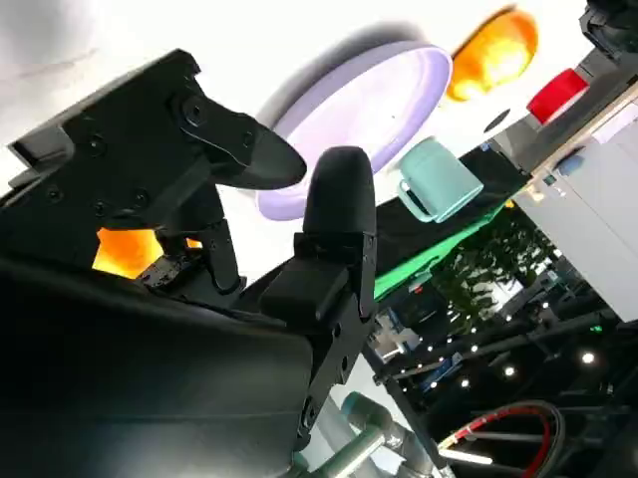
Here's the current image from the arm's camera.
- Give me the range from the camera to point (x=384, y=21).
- 25.0 cm
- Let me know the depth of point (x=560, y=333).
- 411.3 cm
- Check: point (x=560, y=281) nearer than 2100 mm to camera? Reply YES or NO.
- NO
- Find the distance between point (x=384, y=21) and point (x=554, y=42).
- 39.7 cm
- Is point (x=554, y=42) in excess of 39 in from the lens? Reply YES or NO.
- NO
